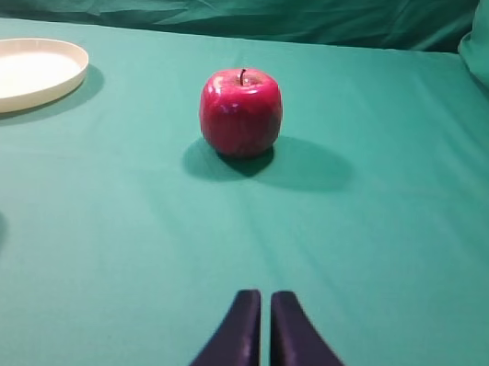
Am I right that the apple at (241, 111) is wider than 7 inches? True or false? False
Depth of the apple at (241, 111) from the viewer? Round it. I'd say 0.38 meters.
